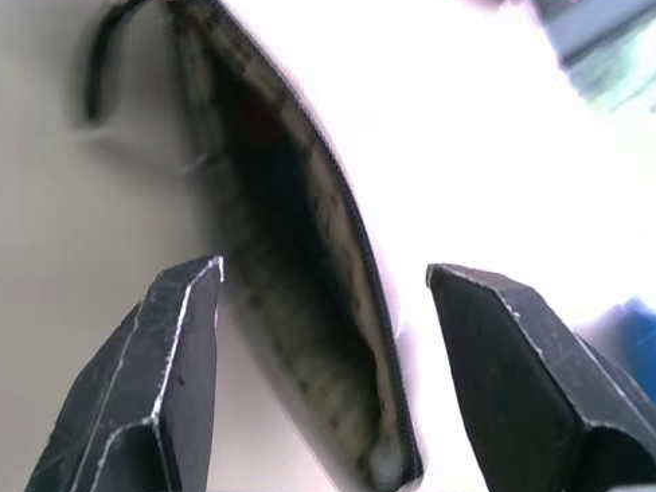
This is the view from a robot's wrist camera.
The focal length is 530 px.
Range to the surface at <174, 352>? 6.5 centimeters
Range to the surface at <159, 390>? 6.0 centimeters
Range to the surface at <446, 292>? 9.5 centimeters
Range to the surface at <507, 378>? 7.4 centimeters
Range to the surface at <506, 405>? 7.5 centimeters
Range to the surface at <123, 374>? 6.2 centimeters
